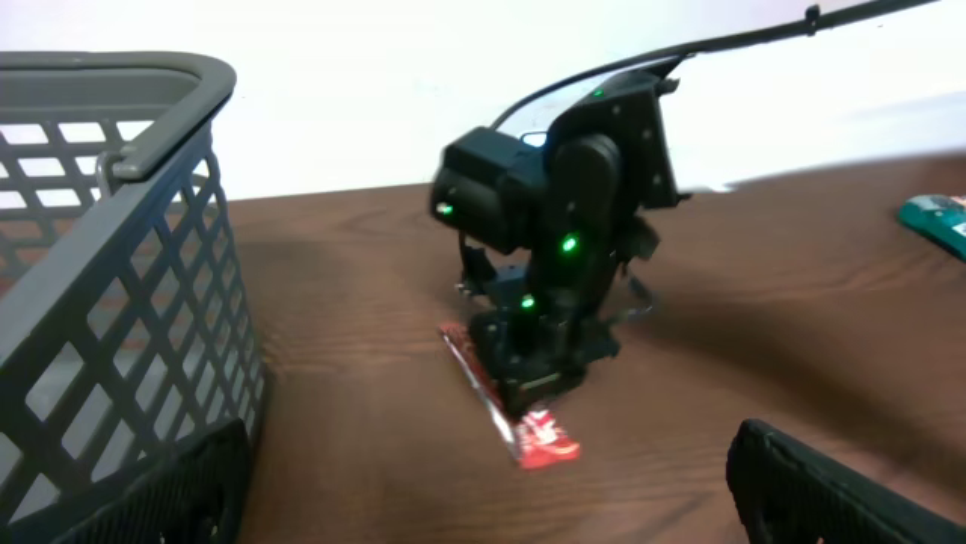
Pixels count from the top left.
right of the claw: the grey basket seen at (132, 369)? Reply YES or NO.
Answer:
NO
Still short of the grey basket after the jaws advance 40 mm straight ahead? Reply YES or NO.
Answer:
YES
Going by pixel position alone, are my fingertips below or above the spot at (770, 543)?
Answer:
above
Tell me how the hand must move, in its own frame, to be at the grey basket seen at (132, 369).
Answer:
left 149 mm; down 54 mm; forward 94 mm
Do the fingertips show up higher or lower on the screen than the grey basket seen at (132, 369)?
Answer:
lower
